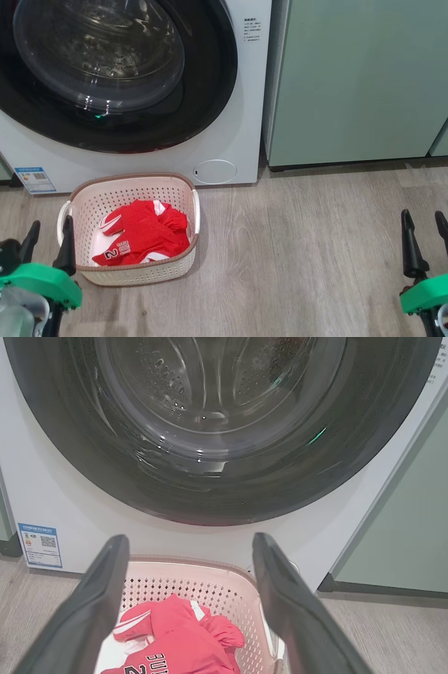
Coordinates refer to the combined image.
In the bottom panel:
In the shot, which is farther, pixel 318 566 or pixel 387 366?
pixel 318 566

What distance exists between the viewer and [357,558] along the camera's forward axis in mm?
652

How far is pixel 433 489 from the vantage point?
22.08 inches

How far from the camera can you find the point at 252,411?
0.484m

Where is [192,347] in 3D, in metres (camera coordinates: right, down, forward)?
(-0.043, -0.213, 0.435)

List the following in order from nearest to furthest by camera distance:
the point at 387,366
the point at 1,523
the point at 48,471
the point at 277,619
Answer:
the point at 277,619 < the point at 387,366 < the point at 48,471 < the point at 1,523

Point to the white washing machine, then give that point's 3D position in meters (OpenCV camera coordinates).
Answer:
[59, 494], at (-0.278, -0.019, 0.509)

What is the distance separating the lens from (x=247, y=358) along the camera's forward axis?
445 mm

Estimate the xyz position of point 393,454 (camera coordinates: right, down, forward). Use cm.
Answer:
(25.7, -7.7, 49.7)

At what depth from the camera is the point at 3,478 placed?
489 mm

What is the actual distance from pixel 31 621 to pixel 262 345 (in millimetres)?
614

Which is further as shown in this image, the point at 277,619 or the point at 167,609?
the point at 167,609

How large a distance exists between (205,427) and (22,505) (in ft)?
1.136

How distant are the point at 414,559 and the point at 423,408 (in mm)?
342

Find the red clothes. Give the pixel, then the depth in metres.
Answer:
(175, 659), 0.438 metres

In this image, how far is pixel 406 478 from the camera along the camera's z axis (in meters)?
0.544

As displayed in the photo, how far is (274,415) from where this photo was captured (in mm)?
484

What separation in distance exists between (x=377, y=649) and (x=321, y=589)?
174 mm

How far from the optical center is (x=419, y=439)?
50.9 cm
